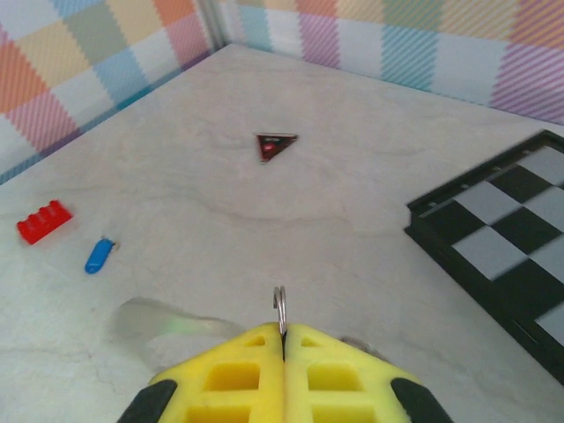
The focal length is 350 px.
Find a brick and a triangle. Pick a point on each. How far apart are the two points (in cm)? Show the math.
Brick: pixel (44, 220), depth ≈ 47.5 cm
Triangle: pixel (276, 144), depth ≈ 49.3 cm
Difference across the image ≈ 33.9 cm
Depth difference = 49.3 - 47.5 = 1.8 cm
Distance = √(difference across the image² + depth difference²) = √(33.9² + 1.8²) = 33.9 cm
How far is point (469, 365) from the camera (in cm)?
27.2
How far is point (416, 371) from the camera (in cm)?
27.7
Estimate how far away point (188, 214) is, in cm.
45.0
